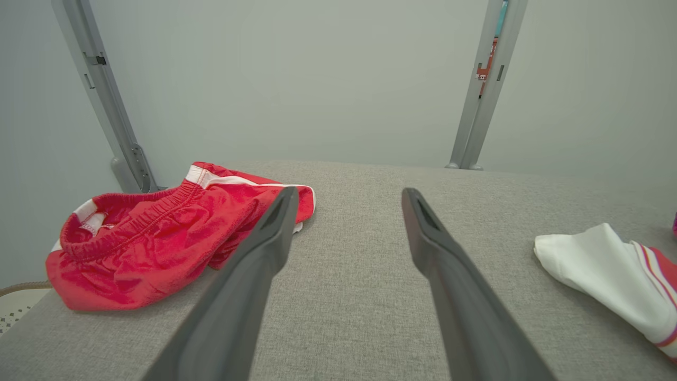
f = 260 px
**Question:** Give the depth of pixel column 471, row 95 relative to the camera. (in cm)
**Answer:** 63.0 centimetres

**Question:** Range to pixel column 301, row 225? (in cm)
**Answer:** 27.8 centimetres

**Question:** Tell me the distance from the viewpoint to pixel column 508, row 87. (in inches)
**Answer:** 24.0 inches

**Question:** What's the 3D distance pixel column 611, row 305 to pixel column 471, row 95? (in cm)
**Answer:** 55.8 centimetres

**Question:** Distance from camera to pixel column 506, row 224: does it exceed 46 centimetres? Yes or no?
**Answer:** no

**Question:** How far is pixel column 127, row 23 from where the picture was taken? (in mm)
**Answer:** 621 millimetres

